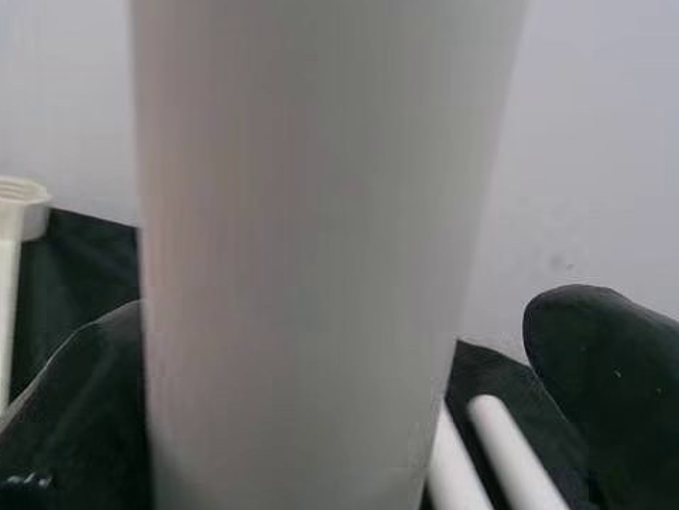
[INFO] range to the point at <671, 483> (inches): 2.5
[INFO] range to the point at <79, 358> (inches): 2.6
[INFO] the point at <275, 468> observed depth (inches): 2.4
[INFO] the point at <58, 399> depth from viewpoint (inches): 2.4
[INFO] the point at <578, 375> depth from viewpoint (inches): 3.3
[INFO] the point at <240, 417> depth (from camera) (inches): 2.3
[INFO] measured distance the point at <578, 375> to the point at <671, 483> (inches): 0.8
